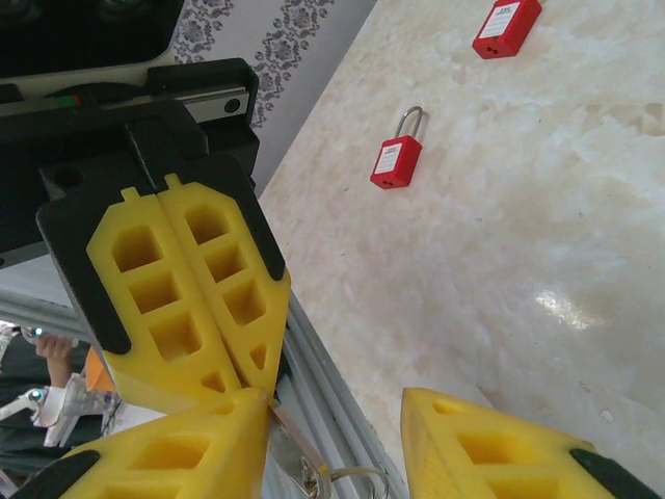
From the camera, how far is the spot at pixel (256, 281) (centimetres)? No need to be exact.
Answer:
approximately 11 centimetres
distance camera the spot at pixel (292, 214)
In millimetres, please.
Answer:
approximately 566 millimetres
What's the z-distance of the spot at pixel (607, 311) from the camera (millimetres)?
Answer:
approximately 215 millimetres
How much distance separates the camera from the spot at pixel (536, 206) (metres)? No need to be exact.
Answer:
approximately 0.27 metres
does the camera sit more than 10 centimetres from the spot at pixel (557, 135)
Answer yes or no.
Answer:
yes
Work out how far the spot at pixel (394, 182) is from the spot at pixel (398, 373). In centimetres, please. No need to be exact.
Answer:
approximately 18 centimetres
